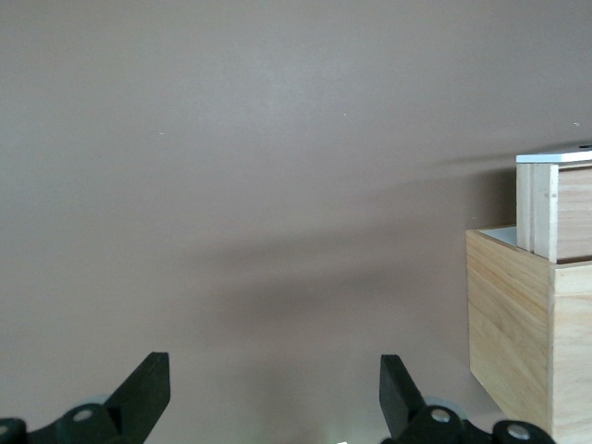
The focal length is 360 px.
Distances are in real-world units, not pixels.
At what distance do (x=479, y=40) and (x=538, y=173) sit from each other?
0.233 m

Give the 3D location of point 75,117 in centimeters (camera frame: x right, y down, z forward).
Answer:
(-33.5, -16.2, 53.3)

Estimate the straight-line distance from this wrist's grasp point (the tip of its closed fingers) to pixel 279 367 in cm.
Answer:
49.4

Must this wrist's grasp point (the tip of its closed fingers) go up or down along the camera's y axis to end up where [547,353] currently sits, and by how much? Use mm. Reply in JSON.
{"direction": "down", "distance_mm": 82}

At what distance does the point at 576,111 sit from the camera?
54.8 cm

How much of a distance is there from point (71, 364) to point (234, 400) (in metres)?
0.288

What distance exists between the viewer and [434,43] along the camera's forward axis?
52.1cm

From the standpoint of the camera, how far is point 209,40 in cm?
51.6

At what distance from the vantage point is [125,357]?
2.013 ft

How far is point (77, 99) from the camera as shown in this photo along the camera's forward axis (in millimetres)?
528

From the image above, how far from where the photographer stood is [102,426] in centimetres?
10.1

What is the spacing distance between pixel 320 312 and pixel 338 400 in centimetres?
17.2

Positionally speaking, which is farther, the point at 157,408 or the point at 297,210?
the point at 297,210

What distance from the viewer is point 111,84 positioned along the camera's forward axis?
525mm

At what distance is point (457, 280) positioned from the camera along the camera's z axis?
0.600 meters

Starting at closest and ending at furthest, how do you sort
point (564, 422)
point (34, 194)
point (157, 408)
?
point (157, 408) → point (564, 422) → point (34, 194)

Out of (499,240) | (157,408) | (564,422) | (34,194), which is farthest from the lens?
(34,194)

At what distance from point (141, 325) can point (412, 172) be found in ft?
1.670

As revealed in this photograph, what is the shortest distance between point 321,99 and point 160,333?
463 millimetres

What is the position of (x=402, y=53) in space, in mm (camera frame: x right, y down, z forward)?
(153, -254, 523)

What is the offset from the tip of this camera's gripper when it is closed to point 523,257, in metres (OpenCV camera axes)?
(0.282, -0.024, 0.266)

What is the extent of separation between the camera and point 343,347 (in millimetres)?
618

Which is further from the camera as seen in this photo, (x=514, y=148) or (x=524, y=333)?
(x=514, y=148)

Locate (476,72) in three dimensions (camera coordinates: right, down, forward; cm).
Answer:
(26.6, -23.0, 53.2)

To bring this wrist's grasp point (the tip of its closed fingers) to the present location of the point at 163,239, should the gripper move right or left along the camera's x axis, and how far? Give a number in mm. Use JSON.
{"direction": "left", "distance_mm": 207}

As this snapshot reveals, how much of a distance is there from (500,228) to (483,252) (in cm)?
6.9
